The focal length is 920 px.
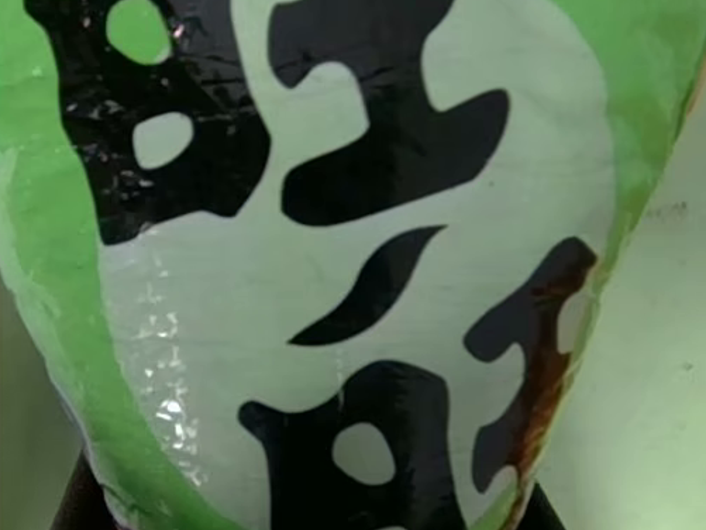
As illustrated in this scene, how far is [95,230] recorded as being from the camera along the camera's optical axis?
0.197ft

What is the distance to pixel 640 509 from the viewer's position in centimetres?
17.9

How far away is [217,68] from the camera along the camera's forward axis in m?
0.057

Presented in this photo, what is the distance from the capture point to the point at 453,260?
0.062 metres

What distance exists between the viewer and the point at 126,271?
61 mm

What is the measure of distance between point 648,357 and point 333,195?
0.119 meters

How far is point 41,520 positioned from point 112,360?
0.115 meters

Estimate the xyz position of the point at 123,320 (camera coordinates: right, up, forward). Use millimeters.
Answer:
(-16, -4, 62)

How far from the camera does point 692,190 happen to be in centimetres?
15.4

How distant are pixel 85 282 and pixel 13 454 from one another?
4.24 inches

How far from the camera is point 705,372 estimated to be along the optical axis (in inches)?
6.62

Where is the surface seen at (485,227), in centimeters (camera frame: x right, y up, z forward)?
(0.8, 0.2, 6.2)

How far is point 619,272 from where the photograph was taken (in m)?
0.158

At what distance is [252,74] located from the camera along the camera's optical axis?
57 millimetres

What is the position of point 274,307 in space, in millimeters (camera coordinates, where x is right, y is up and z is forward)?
(-5, -3, 62)

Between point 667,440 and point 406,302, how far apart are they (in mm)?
126
